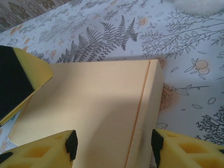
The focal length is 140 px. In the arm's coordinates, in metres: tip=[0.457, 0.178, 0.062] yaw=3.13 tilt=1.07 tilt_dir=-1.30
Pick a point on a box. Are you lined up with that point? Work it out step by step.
Box: pixel (91, 98)
Going straight down, the gripper lands at: (117, 137)
Error right in the image ≈ -0.023 m
Error up in the image ≈ 0.035 m
Image right, in the arm's axes = (cos(yaw), sin(yaw)) = (cos(3.13), sin(3.13)) = (-1.000, 0.012)
Image up, in the arm's axes = (-sin(yaw), cos(yaw)) = (-0.012, -1.000)
Move = error right × image right + error up × image up = -0.023 × (-1.000, 0.012) + 0.035 × (-0.012, -1.000) = (0.023, -0.035) m
Goal = tip + move = (0.457, 0.178) + (0.023, -0.035) = (0.480, 0.143) m
Distance to move = √(0.023² + (-0.035)²) = 0.042 m
Lined up (within 0.02 m)? 0.042 ≥ 0.02, so no
